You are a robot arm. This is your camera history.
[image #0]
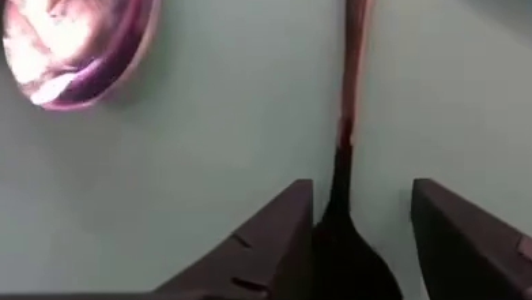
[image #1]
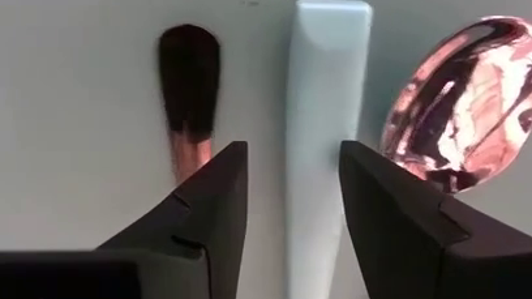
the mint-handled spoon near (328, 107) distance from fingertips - 0.6 in
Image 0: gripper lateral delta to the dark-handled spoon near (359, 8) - left by 0.1 in
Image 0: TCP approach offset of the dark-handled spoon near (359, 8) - 1.0 in
